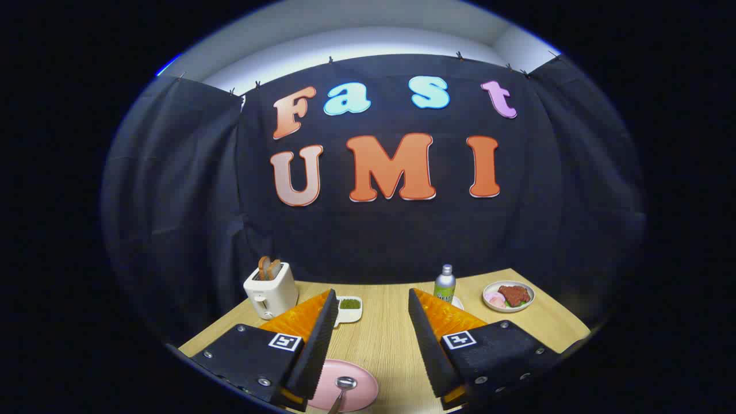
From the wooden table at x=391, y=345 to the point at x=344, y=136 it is eighty-five centimetres.
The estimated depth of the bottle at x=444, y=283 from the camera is forty-four centimetres.
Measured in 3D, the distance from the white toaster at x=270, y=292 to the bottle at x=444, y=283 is forty-seven centimetres.
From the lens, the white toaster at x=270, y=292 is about forty-two centimetres away.
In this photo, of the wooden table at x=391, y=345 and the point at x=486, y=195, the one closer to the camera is the wooden table at x=391, y=345.
